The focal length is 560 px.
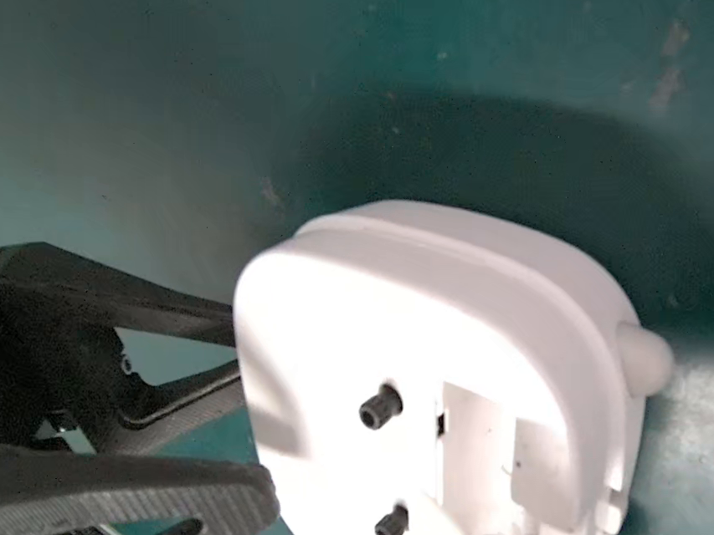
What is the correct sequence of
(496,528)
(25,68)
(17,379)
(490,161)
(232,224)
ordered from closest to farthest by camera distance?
(496,528)
(490,161)
(17,379)
(232,224)
(25,68)

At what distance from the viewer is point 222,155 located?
0.194 m

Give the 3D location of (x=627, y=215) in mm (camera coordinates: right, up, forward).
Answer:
(56, 10, 111)

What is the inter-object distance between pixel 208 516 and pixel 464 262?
76 mm

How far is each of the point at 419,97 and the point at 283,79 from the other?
1.78 inches

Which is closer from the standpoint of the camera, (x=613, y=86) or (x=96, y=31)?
(x=613, y=86)

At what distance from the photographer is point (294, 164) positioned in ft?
0.570

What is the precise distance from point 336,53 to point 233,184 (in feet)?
0.198

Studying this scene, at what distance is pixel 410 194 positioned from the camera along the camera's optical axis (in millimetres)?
147

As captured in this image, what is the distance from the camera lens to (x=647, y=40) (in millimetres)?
101

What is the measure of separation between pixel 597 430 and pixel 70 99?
0.226 metres

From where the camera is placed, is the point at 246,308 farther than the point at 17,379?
No

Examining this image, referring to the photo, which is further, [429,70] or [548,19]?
[429,70]

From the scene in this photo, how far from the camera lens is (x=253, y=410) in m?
0.148

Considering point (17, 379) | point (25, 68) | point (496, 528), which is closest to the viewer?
point (496, 528)

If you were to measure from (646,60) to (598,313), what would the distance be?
0.045 metres

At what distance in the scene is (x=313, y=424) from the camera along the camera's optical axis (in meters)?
0.133

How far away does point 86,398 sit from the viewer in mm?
182

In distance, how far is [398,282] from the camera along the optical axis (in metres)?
0.106

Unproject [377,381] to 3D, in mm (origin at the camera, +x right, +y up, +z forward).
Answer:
(5, -22, 115)

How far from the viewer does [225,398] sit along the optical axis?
188 mm

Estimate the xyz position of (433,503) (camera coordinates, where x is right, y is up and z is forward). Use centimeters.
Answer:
(1.7, -4.7, 11.5)

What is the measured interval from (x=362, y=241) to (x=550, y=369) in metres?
0.047
